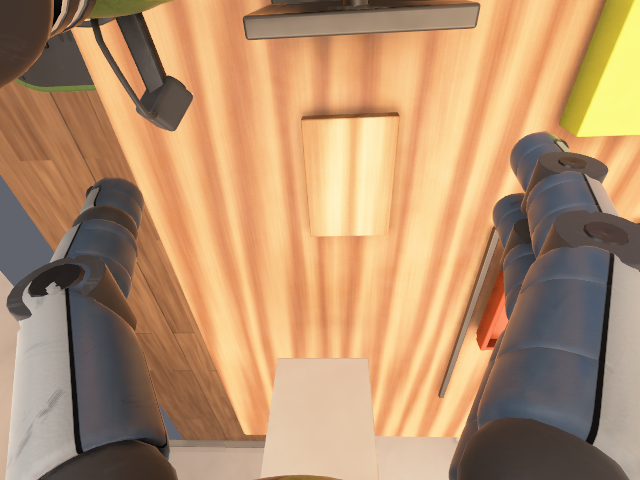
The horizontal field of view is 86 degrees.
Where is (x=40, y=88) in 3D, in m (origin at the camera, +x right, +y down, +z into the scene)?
(-0.756, -0.410, 0.920)

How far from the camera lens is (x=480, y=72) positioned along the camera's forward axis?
1.064 ft

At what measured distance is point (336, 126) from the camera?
347 millimetres

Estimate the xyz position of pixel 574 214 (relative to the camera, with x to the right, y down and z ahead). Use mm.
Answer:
(54, -5, 72)

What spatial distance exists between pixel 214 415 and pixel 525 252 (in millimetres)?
3013

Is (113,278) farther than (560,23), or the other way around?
(560,23)

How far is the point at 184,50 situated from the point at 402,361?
57.7cm

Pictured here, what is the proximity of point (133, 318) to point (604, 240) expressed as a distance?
109mm

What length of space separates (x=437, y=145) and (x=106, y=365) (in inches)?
14.67

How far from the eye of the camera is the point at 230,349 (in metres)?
0.619

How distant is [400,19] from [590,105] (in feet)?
0.767

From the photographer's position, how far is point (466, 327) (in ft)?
1.775

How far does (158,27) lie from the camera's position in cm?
31.0

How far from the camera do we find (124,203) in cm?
11.4

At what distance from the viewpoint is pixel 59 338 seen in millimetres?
64

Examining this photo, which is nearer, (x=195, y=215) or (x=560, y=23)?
(x=560, y=23)

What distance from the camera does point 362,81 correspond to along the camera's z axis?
1.091 feet

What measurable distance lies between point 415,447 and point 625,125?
2.851 m

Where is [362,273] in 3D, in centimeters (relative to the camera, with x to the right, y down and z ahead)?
(6.1, 4.8, 49.2)

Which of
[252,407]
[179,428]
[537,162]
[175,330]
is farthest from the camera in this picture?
[179,428]

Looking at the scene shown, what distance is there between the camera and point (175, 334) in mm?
2011

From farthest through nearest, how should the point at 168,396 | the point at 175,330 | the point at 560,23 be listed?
the point at 168,396 → the point at 175,330 → the point at 560,23

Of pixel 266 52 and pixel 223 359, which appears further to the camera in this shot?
pixel 223 359
